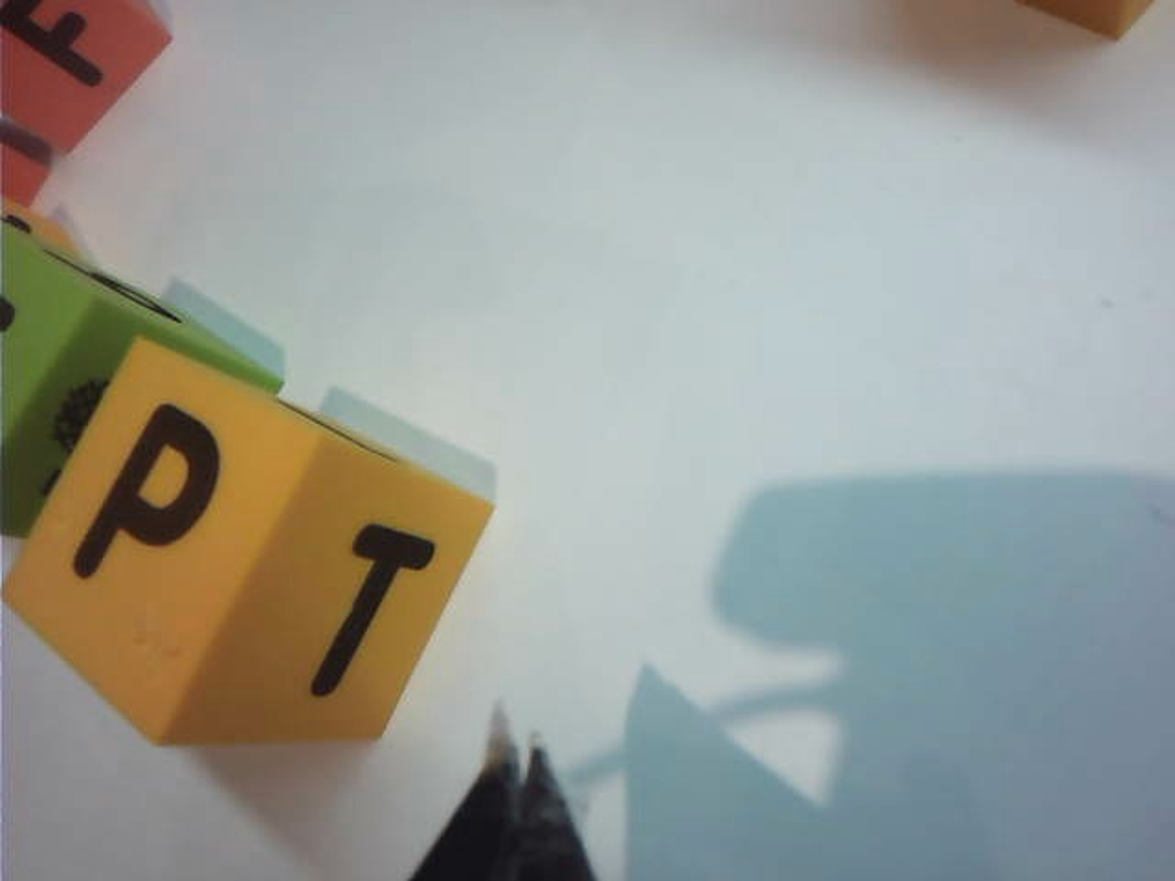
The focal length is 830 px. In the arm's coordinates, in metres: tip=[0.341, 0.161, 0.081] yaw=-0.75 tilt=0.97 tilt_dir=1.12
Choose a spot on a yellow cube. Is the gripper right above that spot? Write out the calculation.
Yellow cube: pixel (239, 549)
Going straight down, the gripper lands at: (666, 760)
Gap right in the image ~ -0.048 m
Gap up in the image ~ 0.028 m
Image right, in the arm's axes = (cos(yaw), sin(yaw)) = (cos(-0.75), sin(-0.75)) = (0.732, -0.682)
Image up, in the arm's axes = (-sin(yaw), cos(yaw)) = (0.682, 0.732)
Move = gap right * image right + gap up * image up = -0.048 * (0.732, -0.682) + 0.028 * (0.682, 0.732) = (-0.016, 0.053) m
New position = tip + move = (0.341, 0.161) + (-0.016, 0.053) = (0.325, 0.214) m
Length of the move = sqrt((-0.016)**2 + 0.053**2) = 0.055 m
Lined up (within 0.02 m)? 0.055 >= 0.02, so no
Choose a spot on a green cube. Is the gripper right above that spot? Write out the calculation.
Green cube: pixel (54, 358)
Going straight down, the gripper lands at: (666, 760)
Gap right in the image ~ -0.102 m
Gap up in the image ~ 0.069 m
Image right, in the arm's axes = (cos(yaw), sin(yaw)) = (cos(-0.75), sin(-0.75)) = (0.732, -0.682)
Image up, in the arm's axes = (-sin(yaw), cos(yaw)) = (0.682, 0.732)
Move = gap right * image right + gap up * image up = -0.102 * (0.732, -0.682) + 0.069 * (0.682, 0.732) = (-0.028, 0.120) m
New position = tip + move = (0.341, 0.161) + (-0.028, 0.120) = (0.313, 0.281) m
Length of the move = sqrt((-0.028)**2 + 0.120**2) = 0.123 m
Lined up (within 0.02 m)? 0.123 >= 0.02, so no
